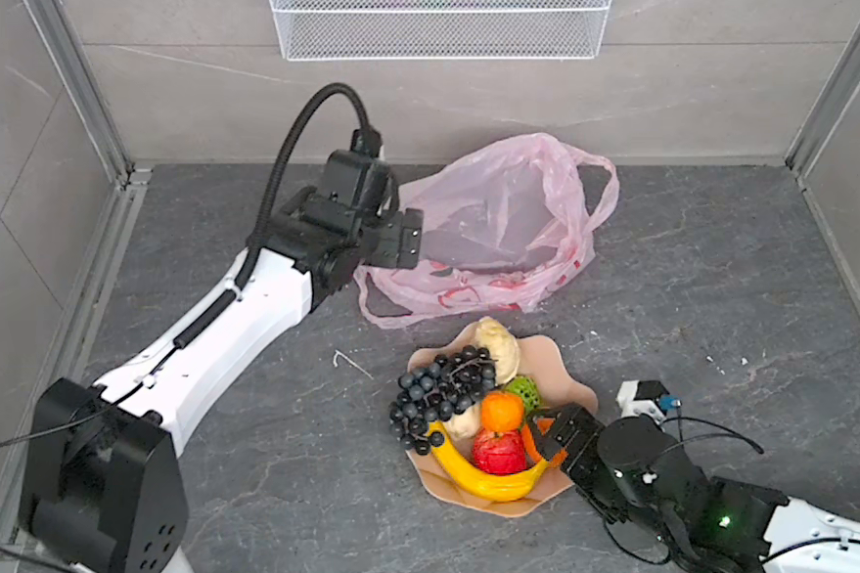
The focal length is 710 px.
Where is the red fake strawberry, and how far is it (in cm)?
(497, 451), 83.2 cm
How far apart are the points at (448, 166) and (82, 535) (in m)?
0.67
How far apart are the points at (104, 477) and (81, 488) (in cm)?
1.5
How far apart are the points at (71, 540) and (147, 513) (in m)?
0.06
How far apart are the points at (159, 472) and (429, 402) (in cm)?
44.6
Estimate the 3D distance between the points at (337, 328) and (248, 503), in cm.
26.0
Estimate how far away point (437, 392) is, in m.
0.86
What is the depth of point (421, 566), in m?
0.82
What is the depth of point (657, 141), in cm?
125.5
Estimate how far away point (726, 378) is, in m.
0.98
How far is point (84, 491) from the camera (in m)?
0.47
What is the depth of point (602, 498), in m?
0.72
